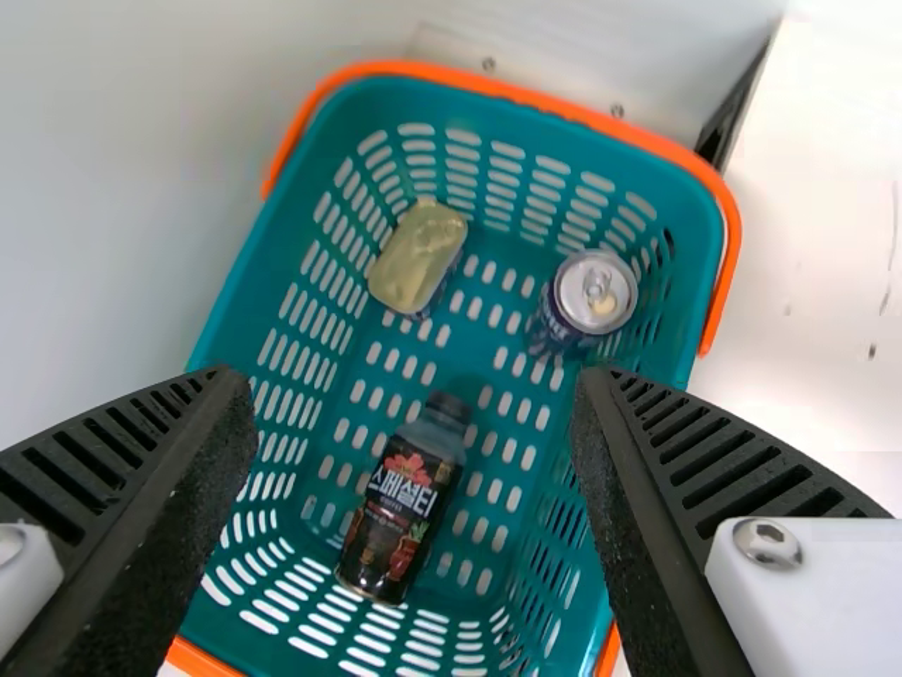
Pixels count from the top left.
Now determine: the can located at (587, 302) or the bottle located at (415, 478), which is farther from the camera? Answer: The bottle
Determine the physical width of the bottle located at (415, 478). Roughly is fine. Say it as you would aloud. Answer: Sixty-two millimetres
The bottle located at (415, 478): how long? Roughly is fine. Say it as you would aloud. Answer: One hundred sixty millimetres
I'd like to know the distance between the bottle located at (415, 478) and the basket located at (509, 598). Roughly is fine. Say it as you would aloud. Answer: One hundred twenty-one millimetres
What depth would a depth sensor at the camera report for the basket? Roughly is fine. Say it as you would aloud. Answer: Four hundred twenty-four millimetres
